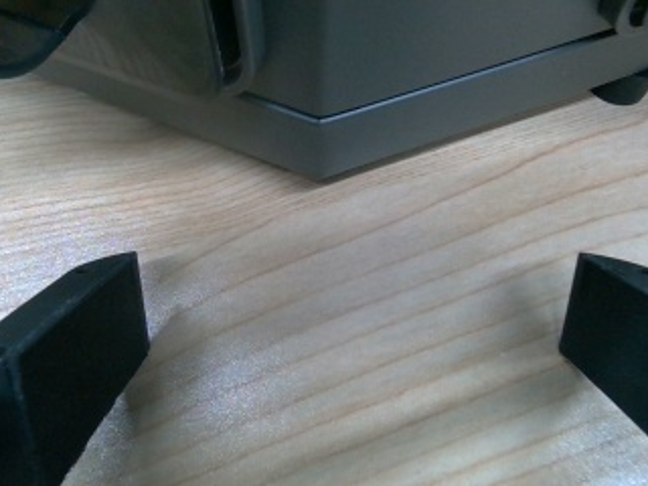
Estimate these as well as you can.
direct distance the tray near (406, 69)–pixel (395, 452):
90 millimeters.
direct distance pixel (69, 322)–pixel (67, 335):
2 millimeters.
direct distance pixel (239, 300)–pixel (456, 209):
71 millimeters.
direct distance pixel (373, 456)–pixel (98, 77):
135 millimeters.
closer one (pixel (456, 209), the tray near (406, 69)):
The tray near (406, 69).
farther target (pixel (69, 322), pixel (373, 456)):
Pixel (373, 456).
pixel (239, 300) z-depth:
118 millimeters.
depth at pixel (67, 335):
69 millimeters.
